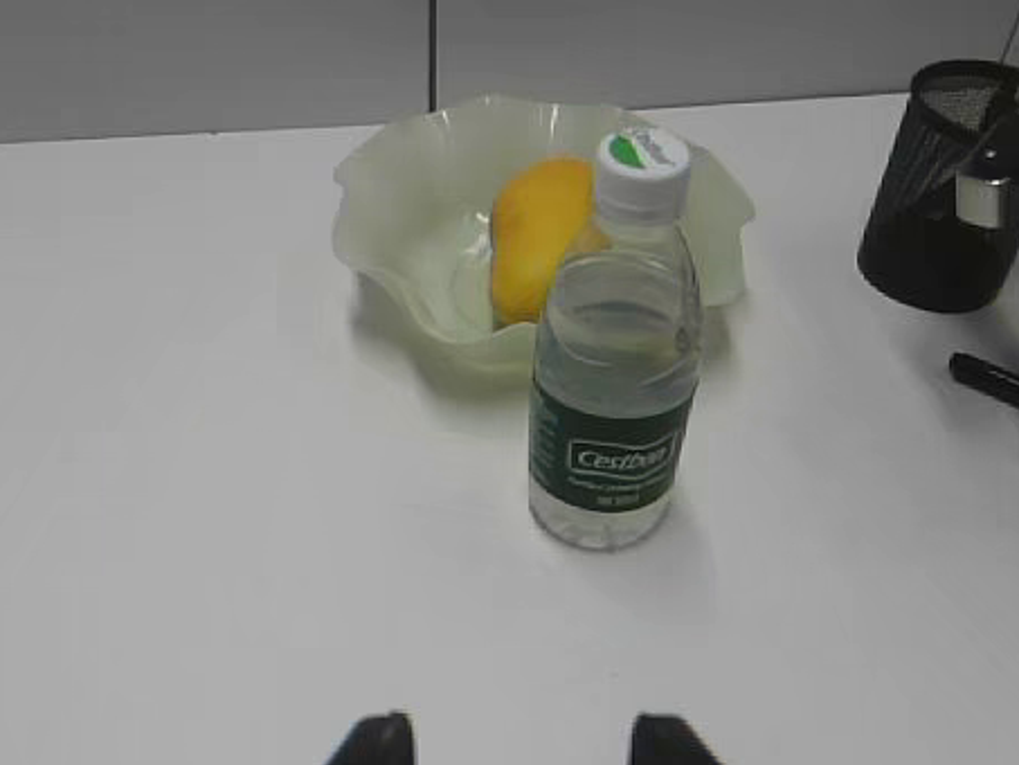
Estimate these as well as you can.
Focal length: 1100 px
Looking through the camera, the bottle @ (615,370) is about 39.8 centimetres away.
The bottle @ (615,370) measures 5.8 centimetres across.
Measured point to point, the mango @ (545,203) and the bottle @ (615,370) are 18.0 centimetres apart.
